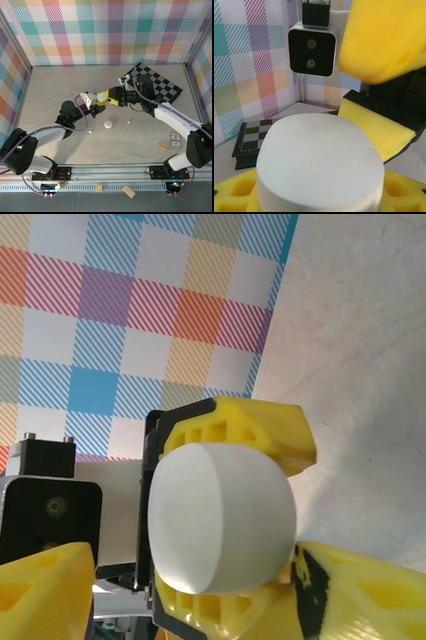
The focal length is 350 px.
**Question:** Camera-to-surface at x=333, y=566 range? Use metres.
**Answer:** 0.076 meters

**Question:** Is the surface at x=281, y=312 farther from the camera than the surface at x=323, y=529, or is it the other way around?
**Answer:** the surface at x=281, y=312

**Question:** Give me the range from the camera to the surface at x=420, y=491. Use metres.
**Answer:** 0.332 meters

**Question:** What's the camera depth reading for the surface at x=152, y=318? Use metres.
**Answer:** 0.639 meters

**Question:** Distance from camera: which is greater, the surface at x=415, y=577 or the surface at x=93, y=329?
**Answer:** the surface at x=93, y=329

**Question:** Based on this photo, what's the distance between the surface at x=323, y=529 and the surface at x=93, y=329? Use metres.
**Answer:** 0.497 meters

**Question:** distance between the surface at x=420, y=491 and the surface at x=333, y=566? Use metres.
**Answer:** 0.305 meters

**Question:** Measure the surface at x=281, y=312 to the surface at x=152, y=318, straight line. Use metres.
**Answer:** 0.231 meters

